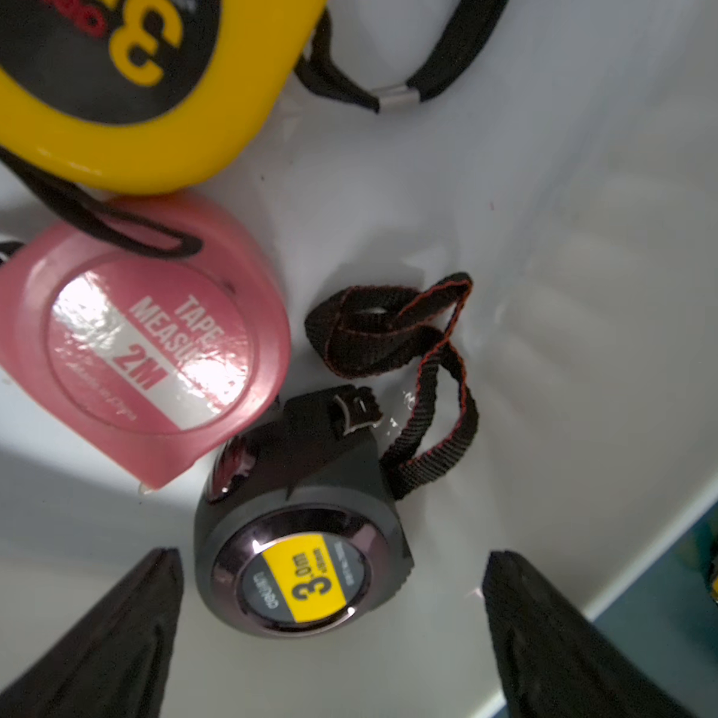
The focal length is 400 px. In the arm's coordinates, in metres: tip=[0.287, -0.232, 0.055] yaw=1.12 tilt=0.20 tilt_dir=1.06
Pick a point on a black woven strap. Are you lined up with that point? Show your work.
Black woven strap: at (413, 348)
Going straight down, the gripper lands at: (332, 558)
Gap right in the image ≈ 0.028 m
Gap up in the image ≈ 0.038 m
Image right, in the arm's axes = (cos(yaw), sin(yaw)) = (cos(1.12), sin(1.12)) = (0.436, 0.900)
Image up, in the arm's axes = (-sin(yaw), cos(yaw)) = (-0.900, 0.436)
Move = gap right × image right + gap up × image up = 0.028 × (0.436, 0.900) + 0.038 × (-0.900, 0.436) = (-0.022, 0.042) m
New position = tip + move = (0.287, -0.232) + (-0.022, 0.042) = (0.265, -0.190) m
Distance to move = √((-0.022)² + 0.042²) = 0.047 m
Lined up (within 0.02 m)? 0.047 ≥ 0.02, so no
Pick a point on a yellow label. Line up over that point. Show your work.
Yellow label: at (301, 547)
Going straight down, the gripper lands at: (332, 558)
Gap right in the image ≈ -0.008 m
Gap up in the image ≈ 0.005 m
Image right, in the arm's axes = (cos(yaw), sin(yaw)) = (cos(1.12), sin(1.12)) = (0.436, 0.900)
Image up, in the arm's axes = (-sin(yaw), cos(yaw)) = (-0.900, 0.436)
Move = gap right × image right + gap up × image up = -0.008 × (0.436, 0.900) + 0.005 × (-0.900, 0.436) = (-0.008, -0.005) m
New position = tip + move = (0.287, -0.232) + (-0.008, -0.005) = (0.279, -0.237) m
Distance to move = √((-0.008)² + (-0.005)²) = 0.009 m
Already lined up (within 0.02 m)? 0.009 < 0.02, so yes
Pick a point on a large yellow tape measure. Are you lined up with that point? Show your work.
Large yellow tape measure: at (89, 81)
Going straight down, the gripper lands at: (332, 558)
Gap right in the image ≈ -0.034 m
Gap up in the image ≈ 0.095 m
Image right, in the arm's axes = (cos(yaw), sin(yaw)) = (cos(1.12), sin(1.12)) = (0.436, 0.900)
Image up, in the arm's axes = (-sin(yaw), cos(yaw)) = (-0.900, 0.436)
Move = gap right × image right + gap up × image up = -0.034 × (0.436, 0.900) + 0.095 × (-0.900, 0.436) = (-0.100, 0.011) m
New position = tip + move = (0.287, -0.232) + (-0.100, 0.011) = (0.187, -0.221) m
Distance to move = √((-0.100)² + 0.011²) = 0.101 m
Lined up (within 0.02 m)? 0.101 ≥ 0.02, so no
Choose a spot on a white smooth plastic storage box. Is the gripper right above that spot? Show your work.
White smooth plastic storage box: at (637, 279)
Going straight down, the gripper lands at: (332, 558)
Gap right in the image ≈ 0.073 m
Gap up in the image ≈ 0.059 m
Image right, in the arm's axes = (cos(yaw), sin(yaw)) = (cos(1.12), sin(1.12)) = (0.436, 0.900)
Image up, in the arm's axes = (-sin(yaw), cos(yaw)) = (-0.900, 0.436)
Move = gap right × image right + gap up × image up = 0.073 × (0.436, 0.900) + 0.059 × (-0.900, 0.436) = (-0.021, 0.091) m
New position = tip + move = (0.287, -0.232) + (-0.021, 0.091) = (0.266, -0.141) m
Distance to move = √((-0.021)² + 0.091²) = 0.093 m
Lined up (within 0.02 m)? 0.093 ≥ 0.02, so no
